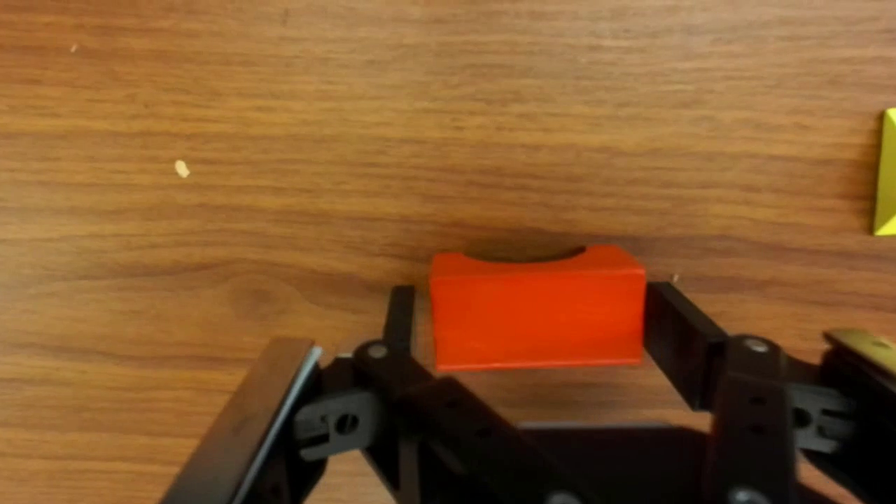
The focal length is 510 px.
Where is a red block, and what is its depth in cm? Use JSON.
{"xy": [538, 318], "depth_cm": 15.0}
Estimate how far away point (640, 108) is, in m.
0.161
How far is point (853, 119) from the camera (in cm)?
15.8
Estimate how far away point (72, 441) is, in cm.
19.5
